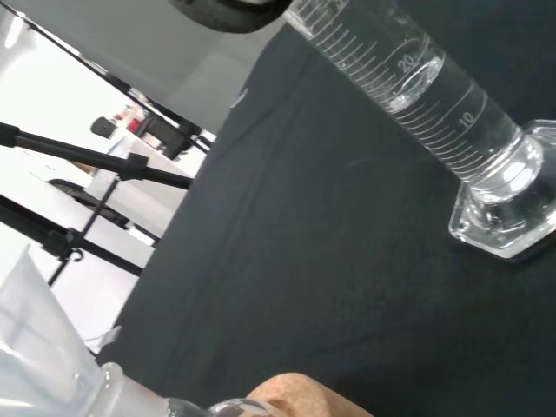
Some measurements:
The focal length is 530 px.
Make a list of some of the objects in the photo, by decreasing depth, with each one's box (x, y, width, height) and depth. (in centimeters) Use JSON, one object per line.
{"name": "black metal tripod stand", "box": [0, 123, 192, 162], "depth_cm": 80.8}
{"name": "clear graduated cylinder", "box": [285, 0, 257, 202], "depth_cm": 16.9}
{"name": "clear plastic funnel", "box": [0, 248, 103, 169], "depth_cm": 13.9}

